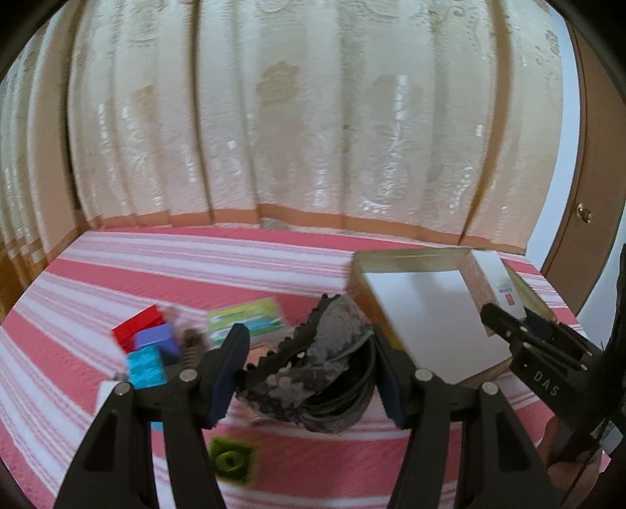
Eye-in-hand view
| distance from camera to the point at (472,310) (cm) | 27.7 |
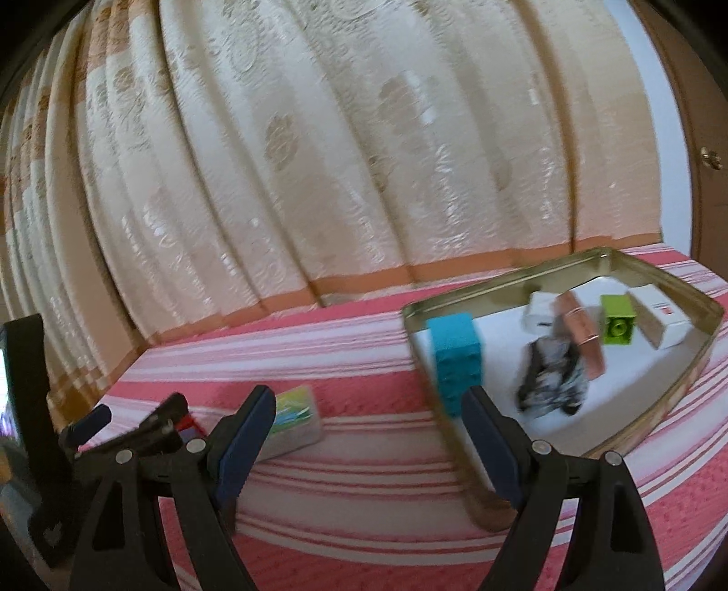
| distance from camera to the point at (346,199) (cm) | 34.8 |
